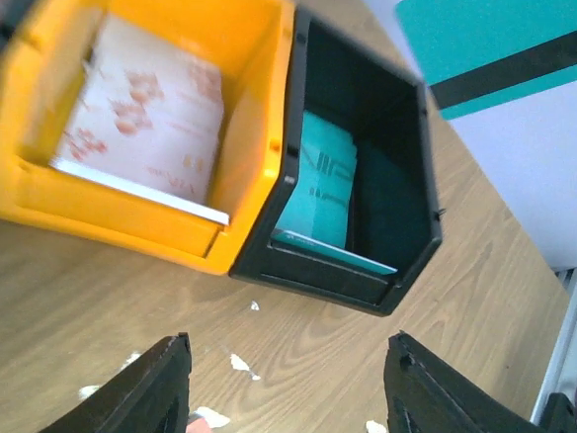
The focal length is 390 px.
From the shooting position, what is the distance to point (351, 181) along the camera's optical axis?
0.33m

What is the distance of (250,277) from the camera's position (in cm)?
21.8

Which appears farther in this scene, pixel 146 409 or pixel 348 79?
pixel 348 79

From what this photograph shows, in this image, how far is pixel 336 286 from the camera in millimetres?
242

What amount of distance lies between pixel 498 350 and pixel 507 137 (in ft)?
0.86

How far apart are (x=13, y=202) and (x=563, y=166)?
538mm

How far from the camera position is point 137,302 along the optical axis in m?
0.21

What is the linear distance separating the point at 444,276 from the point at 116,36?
13.00 inches

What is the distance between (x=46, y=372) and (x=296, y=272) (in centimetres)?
13.6

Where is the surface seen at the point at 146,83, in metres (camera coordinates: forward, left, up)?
(0.256, 0.094, 0.088)

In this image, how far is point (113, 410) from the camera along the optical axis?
2.35 inches

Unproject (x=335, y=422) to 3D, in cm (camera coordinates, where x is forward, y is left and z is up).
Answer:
(24.8, -3.0, -13.3)

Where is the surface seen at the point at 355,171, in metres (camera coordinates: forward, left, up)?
(0.336, -0.057, 0.039)

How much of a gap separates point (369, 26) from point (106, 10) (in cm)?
31.5

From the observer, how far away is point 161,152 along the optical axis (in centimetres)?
24.3

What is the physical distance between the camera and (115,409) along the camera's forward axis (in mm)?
60

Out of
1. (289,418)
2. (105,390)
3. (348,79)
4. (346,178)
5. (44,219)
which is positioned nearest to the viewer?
(105,390)

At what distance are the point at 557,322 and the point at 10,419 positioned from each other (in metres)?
0.50

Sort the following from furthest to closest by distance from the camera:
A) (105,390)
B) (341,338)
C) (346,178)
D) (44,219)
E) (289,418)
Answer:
1. (346,178)
2. (341,338)
3. (289,418)
4. (44,219)
5. (105,390)

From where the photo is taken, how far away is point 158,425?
78mm

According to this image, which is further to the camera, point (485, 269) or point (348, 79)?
point (485, 269)

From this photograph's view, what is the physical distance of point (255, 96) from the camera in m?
0.24

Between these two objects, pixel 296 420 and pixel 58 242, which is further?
pixel 296 420
